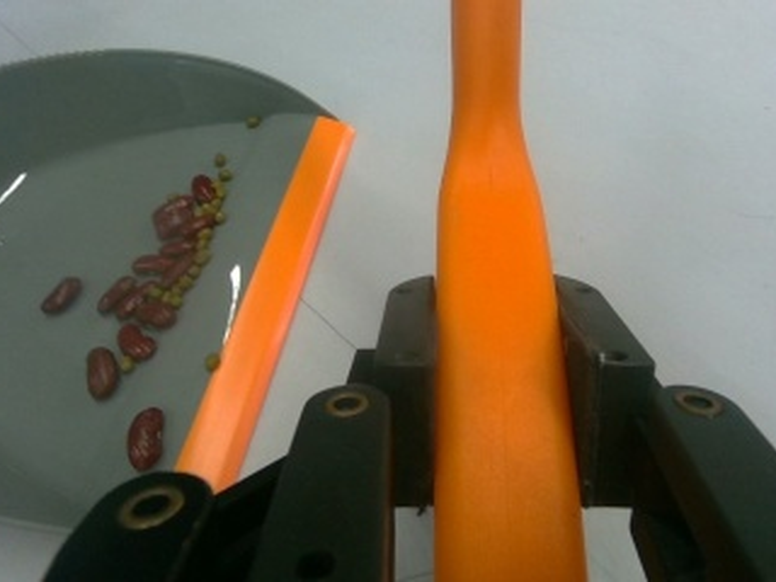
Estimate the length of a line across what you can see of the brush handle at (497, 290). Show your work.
Actual span: about 2.1 cm
Edge pixels: (437, 295), (553, 287)
Span in pixels = sqrt((553 - 437)^2 + (295 - 287)^2) = 116 px
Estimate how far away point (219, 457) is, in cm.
15.3
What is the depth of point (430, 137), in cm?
22.9
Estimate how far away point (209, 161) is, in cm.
22.9
